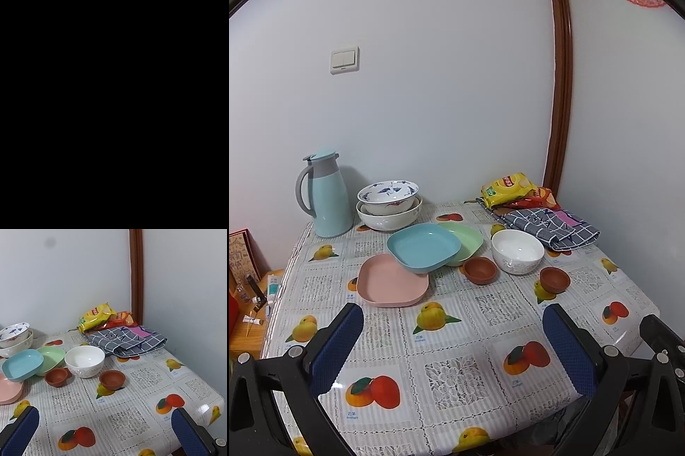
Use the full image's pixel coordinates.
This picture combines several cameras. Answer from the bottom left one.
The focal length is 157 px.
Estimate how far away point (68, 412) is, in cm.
36.3
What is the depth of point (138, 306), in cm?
85.3
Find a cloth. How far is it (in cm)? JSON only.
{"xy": [125, 341], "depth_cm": 58.9}
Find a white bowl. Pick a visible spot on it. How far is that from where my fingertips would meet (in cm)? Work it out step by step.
Where the fingertips would meet: at (106, 406), depth ≈ 12.9 cm
White bowl: at (85, 360), depth ≈ 51.2 cm
Ahead = object depth - fingertip depth = 51.2 - 12.9 = 38.3 cm
Right of the fingertips ≈ -6.9 cm
Down from the fingertips ≈ -4.5 cm
Distance = √(ahead² + right² + down²) = √(38.3² + (-6.9)² + (-4.5)²) = 39.2 cm
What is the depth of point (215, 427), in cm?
51.4
